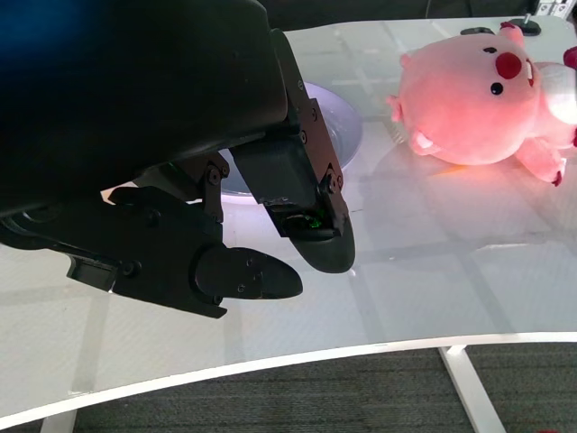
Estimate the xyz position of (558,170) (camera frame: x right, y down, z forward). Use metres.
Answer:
(0.232, -0.041, 0.309)

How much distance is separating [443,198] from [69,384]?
11.84 inches

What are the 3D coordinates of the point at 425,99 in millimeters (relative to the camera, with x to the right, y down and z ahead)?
(109, -96, 294)

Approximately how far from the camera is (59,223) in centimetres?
7.2

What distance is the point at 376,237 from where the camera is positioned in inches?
10.95

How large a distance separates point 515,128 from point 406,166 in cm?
9.3

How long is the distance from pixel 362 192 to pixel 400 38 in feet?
1.21

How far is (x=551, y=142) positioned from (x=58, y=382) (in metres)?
0.41

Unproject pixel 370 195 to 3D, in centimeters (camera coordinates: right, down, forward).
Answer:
(6.7, -1.8, 31.1)

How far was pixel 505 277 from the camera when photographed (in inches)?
10.05

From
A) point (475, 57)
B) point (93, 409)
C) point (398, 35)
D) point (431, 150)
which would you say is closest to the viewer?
point (475, 57)

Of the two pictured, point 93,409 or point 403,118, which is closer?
point 403,118

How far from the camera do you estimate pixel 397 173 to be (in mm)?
331

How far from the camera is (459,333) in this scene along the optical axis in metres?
0.23

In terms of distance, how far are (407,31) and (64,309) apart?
603 mm

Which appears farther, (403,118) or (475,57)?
(403,118)

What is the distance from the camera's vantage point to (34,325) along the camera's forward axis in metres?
0.22

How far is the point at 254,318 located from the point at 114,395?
8.9 centimetres

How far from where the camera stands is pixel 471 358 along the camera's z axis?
95.8cm

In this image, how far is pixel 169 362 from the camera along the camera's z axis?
0.21 metres

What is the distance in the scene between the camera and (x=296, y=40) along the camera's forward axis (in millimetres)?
535

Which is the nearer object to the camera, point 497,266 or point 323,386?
point 497,266

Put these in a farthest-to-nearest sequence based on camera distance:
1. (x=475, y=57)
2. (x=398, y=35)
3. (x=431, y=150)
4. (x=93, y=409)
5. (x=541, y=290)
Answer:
(x=93, y=409)
(x=398, y=35)
(x=431, y=150)
(x=475, y=57)
(x=541, y=290)
